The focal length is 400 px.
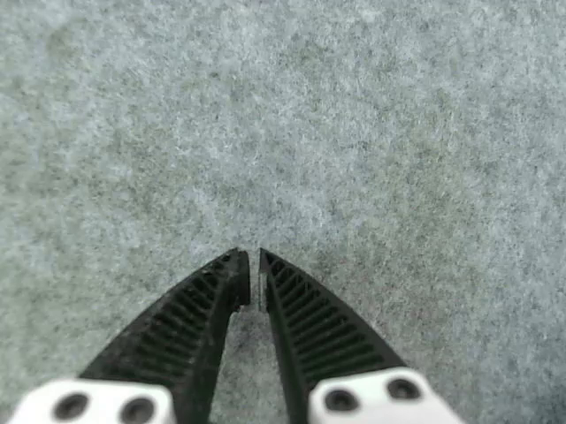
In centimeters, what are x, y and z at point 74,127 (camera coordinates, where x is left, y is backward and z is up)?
(6.9, -13.7, 2.7)

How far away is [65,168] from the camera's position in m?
0.135

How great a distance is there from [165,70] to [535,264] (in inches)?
6.81

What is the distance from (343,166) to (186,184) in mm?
61

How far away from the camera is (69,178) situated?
0.444 ft

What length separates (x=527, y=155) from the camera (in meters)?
0.179

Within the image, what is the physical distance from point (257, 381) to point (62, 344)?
66 millimetres

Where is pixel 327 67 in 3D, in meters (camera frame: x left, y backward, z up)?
(-0.020, -0.158, 0.055)

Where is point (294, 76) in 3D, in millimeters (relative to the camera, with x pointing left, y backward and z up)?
(-6, -155, 50)

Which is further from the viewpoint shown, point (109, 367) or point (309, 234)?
point (309, 234)

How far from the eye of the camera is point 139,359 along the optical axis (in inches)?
3.34

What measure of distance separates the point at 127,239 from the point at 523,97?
17.7 centimetres

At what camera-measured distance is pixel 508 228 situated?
174 millimetres

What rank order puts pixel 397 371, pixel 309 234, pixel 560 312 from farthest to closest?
pixel 560 312
pixel 309 234
pixel 397 371

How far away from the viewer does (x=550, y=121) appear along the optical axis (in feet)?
0.600

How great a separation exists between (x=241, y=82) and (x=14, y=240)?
94 mm

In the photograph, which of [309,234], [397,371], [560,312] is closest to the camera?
[397,371]

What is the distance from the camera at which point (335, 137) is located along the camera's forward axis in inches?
6.19

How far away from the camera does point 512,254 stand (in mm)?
174

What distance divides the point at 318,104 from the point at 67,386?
0.403 feet

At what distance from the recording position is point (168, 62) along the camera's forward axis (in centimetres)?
14.5

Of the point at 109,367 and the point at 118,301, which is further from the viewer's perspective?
the point at 118,301

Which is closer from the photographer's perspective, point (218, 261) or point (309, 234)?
point (218, 261)
